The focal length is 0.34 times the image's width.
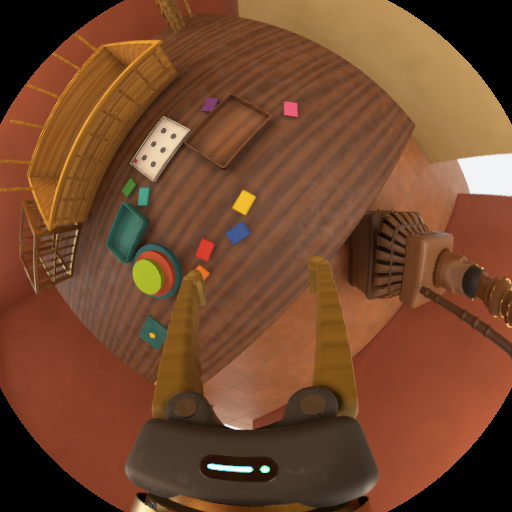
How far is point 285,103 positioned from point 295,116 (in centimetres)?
5.8

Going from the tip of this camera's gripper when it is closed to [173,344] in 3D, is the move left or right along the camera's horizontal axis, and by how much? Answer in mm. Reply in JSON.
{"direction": "left", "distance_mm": 49}

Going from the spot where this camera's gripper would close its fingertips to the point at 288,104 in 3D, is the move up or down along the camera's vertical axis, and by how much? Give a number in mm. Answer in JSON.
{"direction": "up", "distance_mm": 500}

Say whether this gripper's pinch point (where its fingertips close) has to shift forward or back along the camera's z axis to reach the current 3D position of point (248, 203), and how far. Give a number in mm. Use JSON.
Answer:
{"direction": "forward", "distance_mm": 234}

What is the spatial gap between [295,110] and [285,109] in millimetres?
31

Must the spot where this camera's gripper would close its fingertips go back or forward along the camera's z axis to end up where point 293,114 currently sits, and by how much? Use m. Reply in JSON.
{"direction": "forward", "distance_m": 0.166}

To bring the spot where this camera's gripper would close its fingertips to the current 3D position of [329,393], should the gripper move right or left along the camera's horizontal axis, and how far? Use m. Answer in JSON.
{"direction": "right", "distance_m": 0.026}

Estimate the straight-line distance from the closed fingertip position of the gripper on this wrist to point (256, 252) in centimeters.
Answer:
28.1

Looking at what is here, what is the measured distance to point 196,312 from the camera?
15.0 centimetres

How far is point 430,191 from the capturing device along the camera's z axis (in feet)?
3.50

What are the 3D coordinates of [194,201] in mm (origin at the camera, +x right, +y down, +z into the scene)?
(-182, -162, 475)

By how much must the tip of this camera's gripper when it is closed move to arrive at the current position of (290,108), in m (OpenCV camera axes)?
(0.107, -0.484, 0.161)

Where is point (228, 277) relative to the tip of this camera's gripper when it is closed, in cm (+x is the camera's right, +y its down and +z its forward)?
(-8.5, 3.8, 29.7)

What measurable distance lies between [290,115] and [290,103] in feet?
0.17

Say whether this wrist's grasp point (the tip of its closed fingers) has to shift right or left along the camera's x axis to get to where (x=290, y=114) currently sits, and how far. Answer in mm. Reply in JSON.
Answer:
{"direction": "right", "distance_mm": 105}

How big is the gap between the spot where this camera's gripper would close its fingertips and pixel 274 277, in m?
0.30

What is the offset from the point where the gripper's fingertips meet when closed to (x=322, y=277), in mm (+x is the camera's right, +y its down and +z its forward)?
(65, -7, -72)

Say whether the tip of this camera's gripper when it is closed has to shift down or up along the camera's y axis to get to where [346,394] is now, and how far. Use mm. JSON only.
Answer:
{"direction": "down", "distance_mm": 24}

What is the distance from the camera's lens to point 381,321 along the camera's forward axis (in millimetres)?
1388

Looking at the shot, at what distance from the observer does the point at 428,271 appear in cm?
51.6
